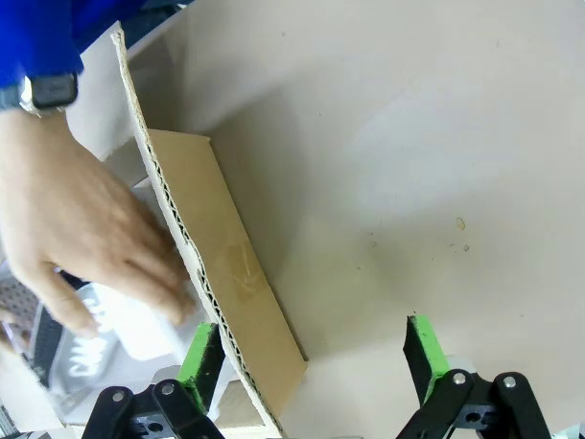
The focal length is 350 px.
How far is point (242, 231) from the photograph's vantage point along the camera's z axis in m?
0.324

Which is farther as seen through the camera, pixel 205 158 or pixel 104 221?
pixel 205 158

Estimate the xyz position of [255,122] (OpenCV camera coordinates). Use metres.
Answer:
(-0.034, -0.091, 0.315)

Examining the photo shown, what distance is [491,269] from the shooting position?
10.49 inches

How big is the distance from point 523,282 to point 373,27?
261mm

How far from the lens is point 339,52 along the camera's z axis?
28.1cm

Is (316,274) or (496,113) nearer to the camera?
(496,113)

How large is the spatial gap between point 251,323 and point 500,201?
234 millimetres

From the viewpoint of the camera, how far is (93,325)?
23.6cm

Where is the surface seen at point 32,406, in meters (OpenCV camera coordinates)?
(-0.398, 0.280, 0.364)

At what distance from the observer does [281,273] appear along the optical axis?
0.328 meters

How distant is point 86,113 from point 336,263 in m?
0.360

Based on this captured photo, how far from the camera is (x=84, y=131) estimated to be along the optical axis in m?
0.386

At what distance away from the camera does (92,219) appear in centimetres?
21.6

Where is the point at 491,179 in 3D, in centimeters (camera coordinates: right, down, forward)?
(16.6, -3.4, 25.7)

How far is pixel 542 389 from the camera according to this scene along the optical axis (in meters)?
0.260

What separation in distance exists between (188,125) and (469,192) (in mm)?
274

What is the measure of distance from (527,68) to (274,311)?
1.055 ft

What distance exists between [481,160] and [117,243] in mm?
293

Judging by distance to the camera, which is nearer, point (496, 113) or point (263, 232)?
point (496, 113)

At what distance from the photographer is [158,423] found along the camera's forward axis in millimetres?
87
